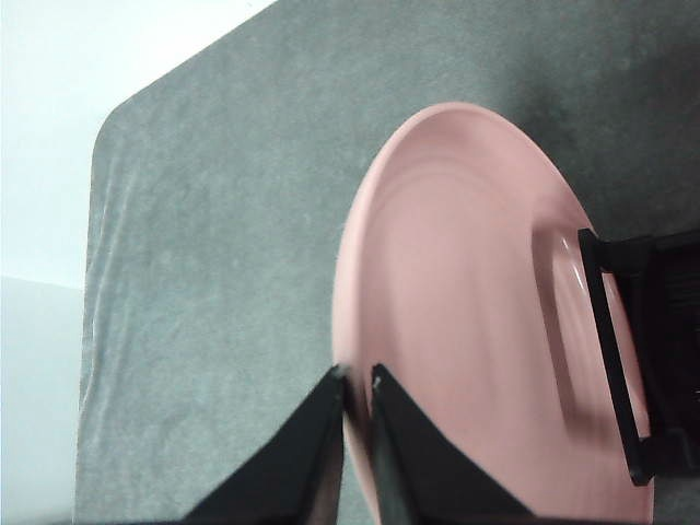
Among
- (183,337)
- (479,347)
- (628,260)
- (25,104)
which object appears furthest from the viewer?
(25,104)

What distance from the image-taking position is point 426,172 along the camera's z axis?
0.17m

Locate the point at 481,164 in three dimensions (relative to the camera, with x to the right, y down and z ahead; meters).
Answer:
(0.050, -0.040, 0.203)

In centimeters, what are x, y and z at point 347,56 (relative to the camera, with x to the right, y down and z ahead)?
(-1.0, -17.9, 43.0)

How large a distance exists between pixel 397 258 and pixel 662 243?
17.5 centimetres

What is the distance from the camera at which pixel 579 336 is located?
0.793 ft

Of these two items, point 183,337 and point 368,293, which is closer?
point 368,293

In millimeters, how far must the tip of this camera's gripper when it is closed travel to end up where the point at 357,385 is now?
13

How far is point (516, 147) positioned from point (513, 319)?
7.6cm

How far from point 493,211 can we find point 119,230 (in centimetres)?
49.7

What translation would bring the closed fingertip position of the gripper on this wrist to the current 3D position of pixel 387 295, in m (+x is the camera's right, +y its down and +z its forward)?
(0.008, -0.020, 0.021)

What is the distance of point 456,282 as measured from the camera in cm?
17.4

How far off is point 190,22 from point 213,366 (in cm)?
35.3

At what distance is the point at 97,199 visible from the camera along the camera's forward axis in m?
0.62

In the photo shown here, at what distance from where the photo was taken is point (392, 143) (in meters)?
0.15

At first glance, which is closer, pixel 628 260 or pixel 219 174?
pixel 628 260

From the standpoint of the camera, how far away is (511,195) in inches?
8.79

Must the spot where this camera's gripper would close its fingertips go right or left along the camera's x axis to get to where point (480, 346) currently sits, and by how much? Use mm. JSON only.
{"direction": "right", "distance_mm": 42}

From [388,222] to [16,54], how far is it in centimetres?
58.2

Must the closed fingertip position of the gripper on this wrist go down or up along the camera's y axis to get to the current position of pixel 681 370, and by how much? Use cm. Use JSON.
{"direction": "down", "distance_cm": 2.2}

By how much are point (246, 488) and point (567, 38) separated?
0.34m

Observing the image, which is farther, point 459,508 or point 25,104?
point 25,104

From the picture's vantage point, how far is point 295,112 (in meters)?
0.45

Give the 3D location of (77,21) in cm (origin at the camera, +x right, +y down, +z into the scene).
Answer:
(-28.5, -24.5, 50.3)

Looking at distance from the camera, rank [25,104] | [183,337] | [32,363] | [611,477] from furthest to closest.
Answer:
1. [32,363]
2. [25,104]
3. [183,337]
4. [611,477]

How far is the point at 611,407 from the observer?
234mm

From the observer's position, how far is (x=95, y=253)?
1.884 ft
